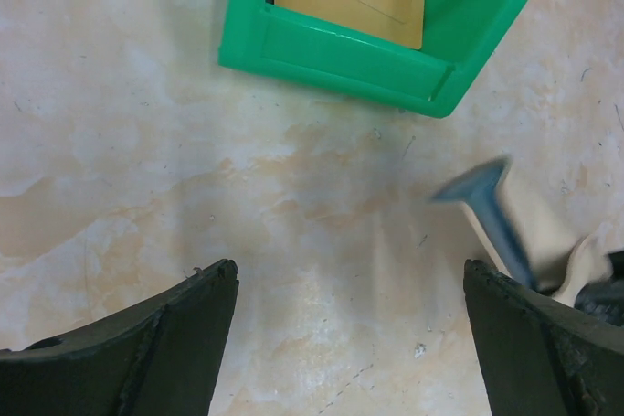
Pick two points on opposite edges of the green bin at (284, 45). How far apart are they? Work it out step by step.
True size ≈ 12.3 cm
Edges: (218, 58), (487, 58)
Apparent size = 487 - 218 = 269 px
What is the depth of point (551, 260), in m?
0.146
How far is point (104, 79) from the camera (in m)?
0.165
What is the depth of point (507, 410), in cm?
10.7
